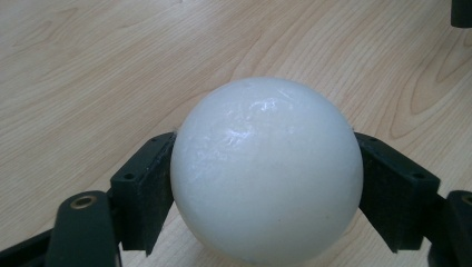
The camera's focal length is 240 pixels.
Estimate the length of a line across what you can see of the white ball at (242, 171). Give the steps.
Physical span ≈ 6.1 cm
Opposite edges: (171, 171), (362, 171)
Span in the image = 362 - 171 = 191 px
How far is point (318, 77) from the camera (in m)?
0.190
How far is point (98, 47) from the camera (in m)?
0.203
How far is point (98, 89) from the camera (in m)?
0.187
